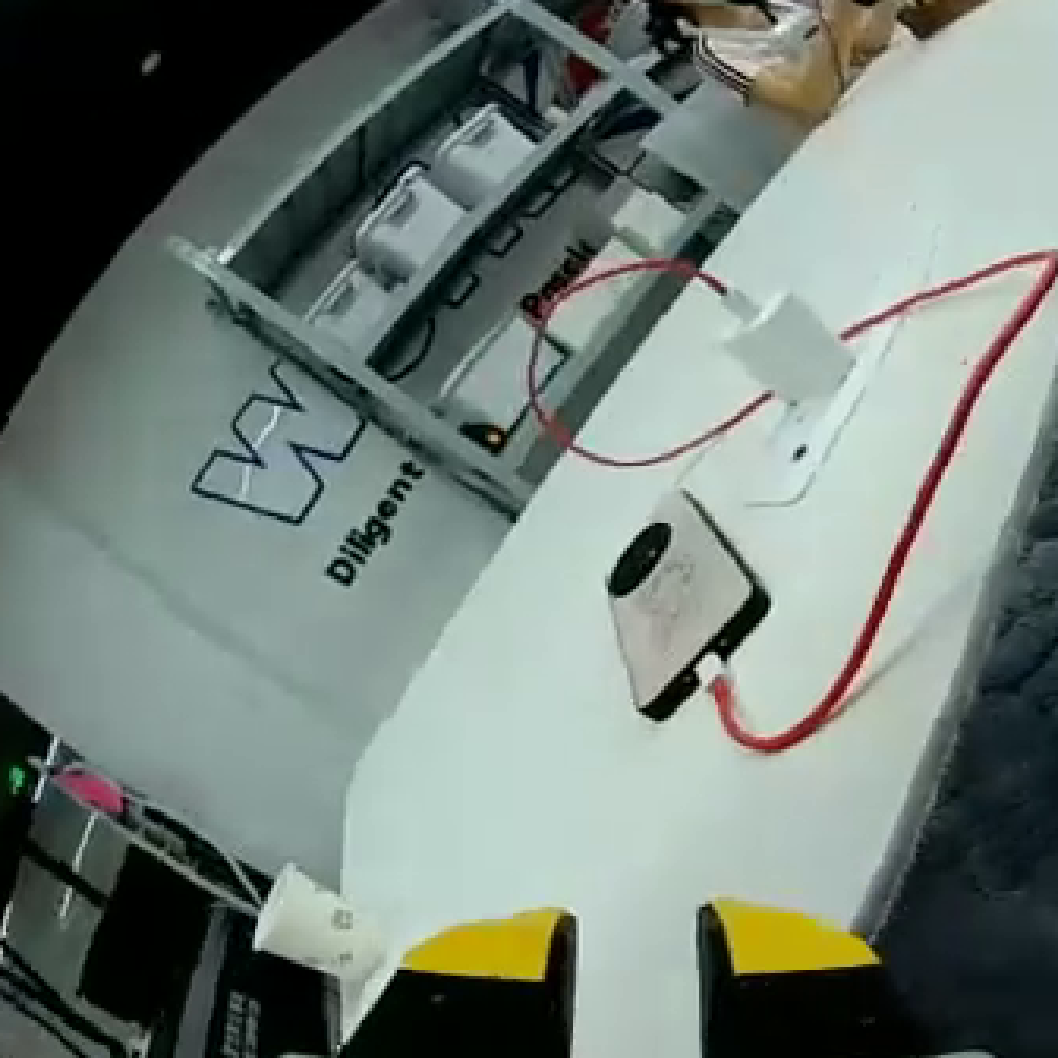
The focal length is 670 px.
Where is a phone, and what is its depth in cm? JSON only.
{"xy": [684, 612], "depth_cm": 31.7}
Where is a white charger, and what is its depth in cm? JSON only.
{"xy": [788, 351], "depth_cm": 33.2}
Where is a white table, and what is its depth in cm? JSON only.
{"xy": [552, 776], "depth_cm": 35.5}
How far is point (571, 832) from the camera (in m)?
0.303
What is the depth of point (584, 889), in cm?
26.7
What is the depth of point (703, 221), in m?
2.021
